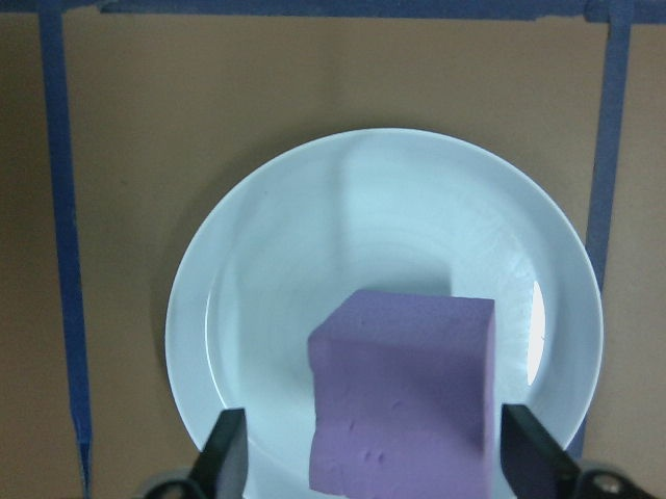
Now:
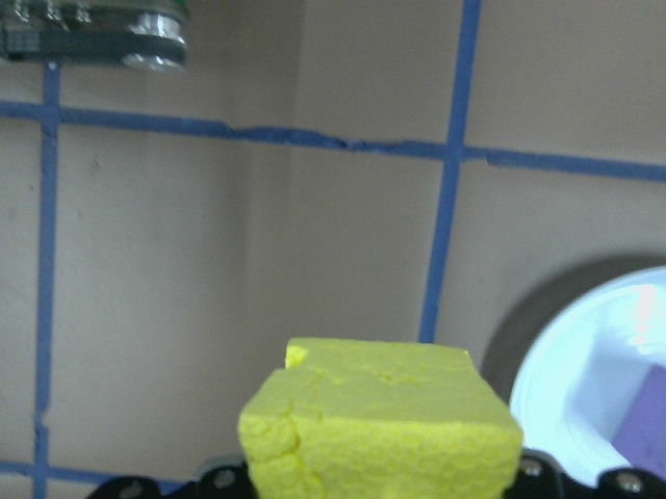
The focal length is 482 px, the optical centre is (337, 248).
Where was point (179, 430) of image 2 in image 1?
out of view
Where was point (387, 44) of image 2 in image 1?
out of view
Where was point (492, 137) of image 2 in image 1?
out of view
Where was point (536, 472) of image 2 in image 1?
on the gripper
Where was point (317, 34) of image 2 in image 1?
out of view
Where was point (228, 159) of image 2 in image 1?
out of view
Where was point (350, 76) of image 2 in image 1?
out of view
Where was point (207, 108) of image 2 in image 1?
out of view
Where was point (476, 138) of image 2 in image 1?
out of view
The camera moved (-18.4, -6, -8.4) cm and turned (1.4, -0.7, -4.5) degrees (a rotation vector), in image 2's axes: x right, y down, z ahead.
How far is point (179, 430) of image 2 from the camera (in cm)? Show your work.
In image 1: out of view, so can't triangulate
Estimated depth ≈ 34.6 cm
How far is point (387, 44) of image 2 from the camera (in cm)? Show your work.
In image 1: out of view, so can't triangulate
Estimated depth ≈ 30.4 cm
